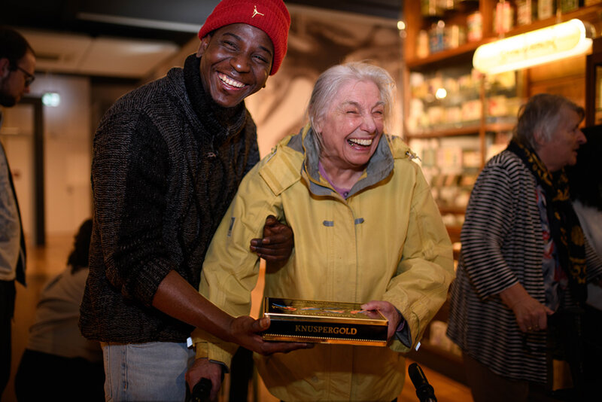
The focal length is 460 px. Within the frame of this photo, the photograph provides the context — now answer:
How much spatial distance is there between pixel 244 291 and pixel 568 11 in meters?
3.07

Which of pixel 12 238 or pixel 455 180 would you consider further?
pixel 455 180

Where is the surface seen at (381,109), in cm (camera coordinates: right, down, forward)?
(27, -31, 156)

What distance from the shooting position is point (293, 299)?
4.51 ft

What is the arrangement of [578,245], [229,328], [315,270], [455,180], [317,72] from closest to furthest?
[229,328] → [315,270] → [578,245] → [455,180] → [317,72]

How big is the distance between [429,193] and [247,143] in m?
0.68

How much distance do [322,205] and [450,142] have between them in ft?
11.1

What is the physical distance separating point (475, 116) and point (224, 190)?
10.5 feet

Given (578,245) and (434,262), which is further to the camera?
(578,245)

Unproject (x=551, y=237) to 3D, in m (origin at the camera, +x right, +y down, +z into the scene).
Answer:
(1.16, 0.17, 2.15)

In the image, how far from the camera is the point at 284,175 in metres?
1.54

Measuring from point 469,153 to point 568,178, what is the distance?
1.77 meters

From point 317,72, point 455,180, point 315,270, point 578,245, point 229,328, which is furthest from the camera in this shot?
point 317,72

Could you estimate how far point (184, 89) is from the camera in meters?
1.41

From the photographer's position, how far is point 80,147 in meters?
11.6

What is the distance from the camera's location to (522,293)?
1.99 m

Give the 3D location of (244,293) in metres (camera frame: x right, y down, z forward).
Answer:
(-0.18, 0.30, 1.50)

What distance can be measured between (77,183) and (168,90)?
38.0ft

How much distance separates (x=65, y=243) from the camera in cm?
1047

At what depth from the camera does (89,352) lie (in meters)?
2.25

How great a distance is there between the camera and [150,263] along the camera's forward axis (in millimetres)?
1241

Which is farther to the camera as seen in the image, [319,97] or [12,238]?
[12,238]

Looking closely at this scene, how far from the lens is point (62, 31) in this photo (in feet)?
26.3
